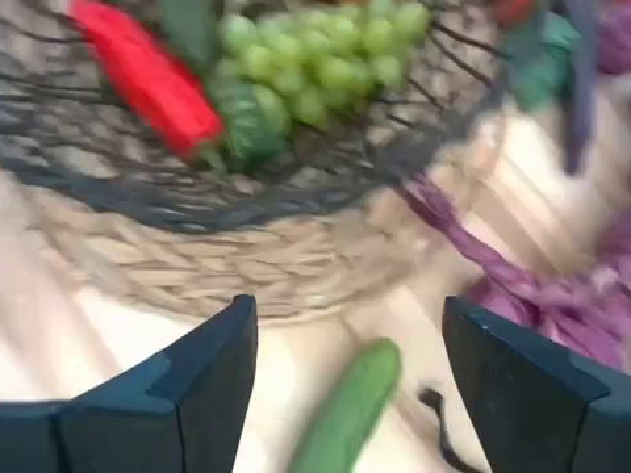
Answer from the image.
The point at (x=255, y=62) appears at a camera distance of 0.234m.
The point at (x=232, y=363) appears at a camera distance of 0.080m.
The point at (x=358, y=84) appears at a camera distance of 0.247m.
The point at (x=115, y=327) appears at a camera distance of 0.276m.
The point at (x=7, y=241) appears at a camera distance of 0.281m.
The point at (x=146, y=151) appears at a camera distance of 0.276m.
